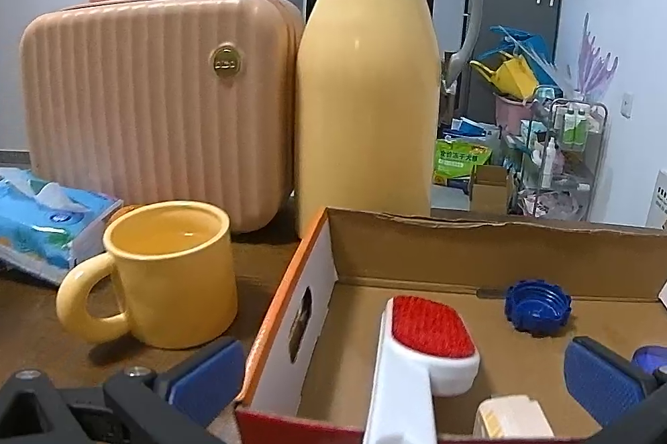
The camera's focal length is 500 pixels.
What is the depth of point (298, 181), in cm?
47.1
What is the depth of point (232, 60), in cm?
40.0
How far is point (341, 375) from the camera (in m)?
0.32
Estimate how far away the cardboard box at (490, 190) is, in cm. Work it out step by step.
Actual size ≈ 19.9 cm
Edge pixels: (469, 190), (514, 190)
Apparent size = 514 - 469 = 45 px
Distance from the camera = focal length * actual size / apparent size = 500 * 19.9 / 45 = 221.1 cm
